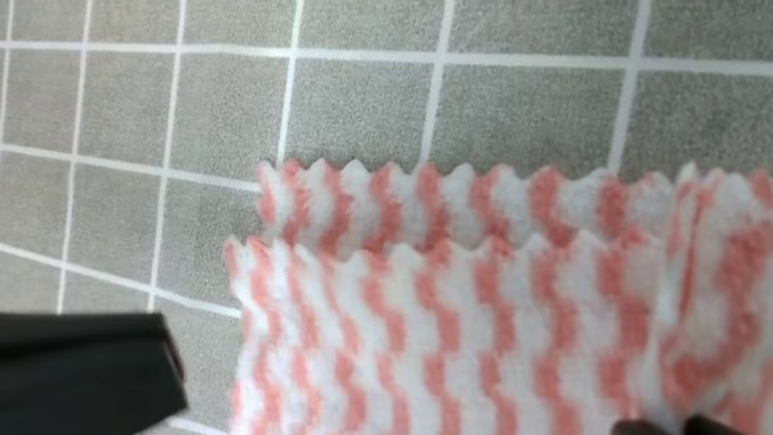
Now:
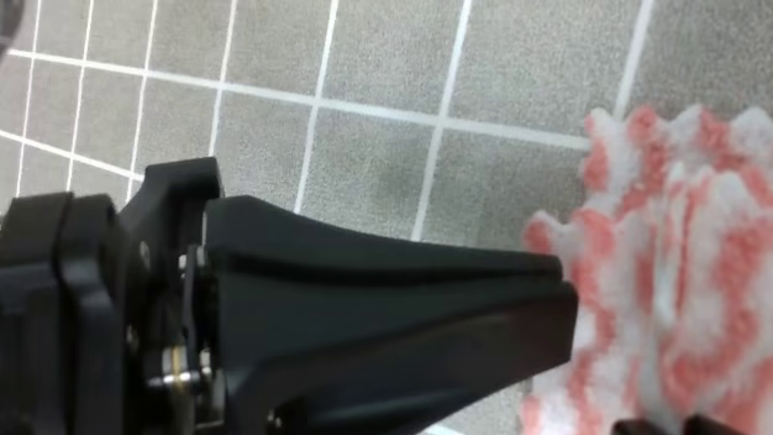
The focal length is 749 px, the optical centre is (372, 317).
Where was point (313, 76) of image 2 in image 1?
[69, 137]
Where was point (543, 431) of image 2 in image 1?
[243, 409]
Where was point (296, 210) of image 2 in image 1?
[65, 249]
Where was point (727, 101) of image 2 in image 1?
[342, 154]
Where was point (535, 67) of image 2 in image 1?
[223, 129]
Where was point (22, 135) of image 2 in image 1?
out of view
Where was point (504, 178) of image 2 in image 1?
[210, 216]
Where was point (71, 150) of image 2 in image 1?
out of view
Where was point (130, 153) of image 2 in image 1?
out of view
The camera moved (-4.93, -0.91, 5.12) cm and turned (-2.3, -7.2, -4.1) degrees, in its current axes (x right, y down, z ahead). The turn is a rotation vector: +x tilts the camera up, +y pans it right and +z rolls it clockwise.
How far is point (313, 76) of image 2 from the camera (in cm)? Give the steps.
Same point in image 1: (69, 137)
Lens distortion: small
Without the rotation = (69, 137) rotated by (2.3, 7.2, 4.1) degrees = (185, 95)
Parallax in x = 185 - 313 = -128 px
Pixels from centre = 185 - 372 = -187 px
Depth = (focal length * move right - pixels from centre * move ahead) / parallax = (749 * (-4.93) - (-187) * 5.12) / (-128) = (-3692.57 - (-957.44)) / (-128) = -2735.13 / (-128) = 21.4 cm
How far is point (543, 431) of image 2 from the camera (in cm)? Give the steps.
Same point in image 1: (243, 409)
Lens distortion: small
Without the rotation = (243, 409) rotated by (2.3, 7.2, 4.1) degrees = (334, 372)
Parallax in x = 334 - 543 = -209 px
Pixels from centre = 334 - 372 = -38 px
Depth = (focal length * move right - pixels from centre * move ahead) / parallax = (749 * (-4.93) - (-38) * 5.12) / (-209) = (-3692.57 - (-194.56)) / (-209) = -3498.01 / (-209) = 16.7 cm
